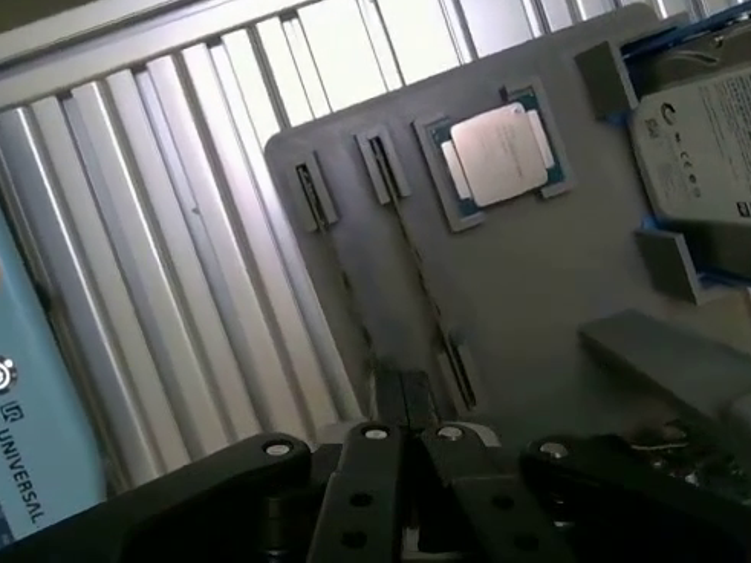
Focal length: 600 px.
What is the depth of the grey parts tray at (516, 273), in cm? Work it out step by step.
Real span ≈ 17.0 cm
Opposite edges: (330, 320), (648, 209)
Apparent span = √((648 - 330)² + (320 - 209)²) = 337 px
Distance = focal length × real span / apparent span = 600 × 17.0 / 337 = 30.3 cm
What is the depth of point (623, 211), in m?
0.30
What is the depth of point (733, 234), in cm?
24.4
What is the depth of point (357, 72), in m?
0.31
